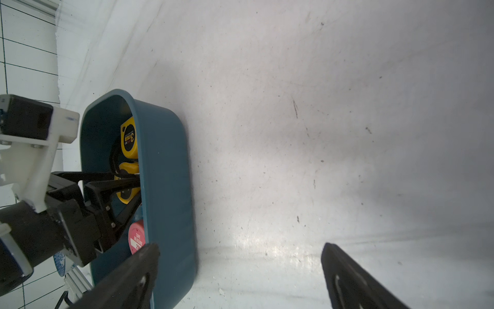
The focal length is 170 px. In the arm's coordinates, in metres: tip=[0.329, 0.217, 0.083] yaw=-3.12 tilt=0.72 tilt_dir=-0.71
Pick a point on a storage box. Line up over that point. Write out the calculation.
Storage box: at (165, 187)
Going straight down, the gripper lands at: (282, 216)
Gap right in the picture ~ -0.105 m
Gap up in the picture ~ 0.019 m
Picture right, in the arm's axes = (cos(yaw), sin(yaw)) = (cos(-3.12), sin(-3.12)) = (-1.000, -0.022)
Picture up, in the arm's axes = (-sin(yaw), cos(yaw)) = (0.022, -1.000)
Move = gap right * picture right + gap up * picture up = -0.105 * (-1.000, -0.022) + 0.019 * (0.022, -1.000) = (0.105, -0.017) m
Target = tip + move = (0.329, 0.217) + (0.105, -0.017) = (0.434, 0.200) m
Distance to move = sqrt(0.105**2 + (-0.017)**2) = 0.106 m
Already lined up (within 0.02 m)? 0.106 >= 0.02, so no
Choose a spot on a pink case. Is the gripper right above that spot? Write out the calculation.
Pink case: at (135, 238)
Going straight down, the gripper lands at: (282, 216)
Gap right in the picture ~ -0.209 m
Gap up in the picture ~ -0.063 m
Picture right, in the arm's axes = (cos(yaw), sin(yaw)) = (cos(-3.12), sin(-3.12)) = (-1.000, -0.022)
Picture up, in the arm's axes = (-sin(yaw), cos(yaw)) = (0.022, -1.000)
Move = gap right * picture right + gap up * picture up = -0.209 * (-1.000, -0.022) + (-0.063) * (0.022, -1.000) = (0.208, 0.068) m
Target = tip + move = (0.329, 0.217) + (0.208, 0.068) = (0.537, 0.285) m
Distance to move = sqrt(0.208**2 + 0.068**2) = 0.219 m
Lined up (within 0.02 m)? 0.219 >= 0.02, so no
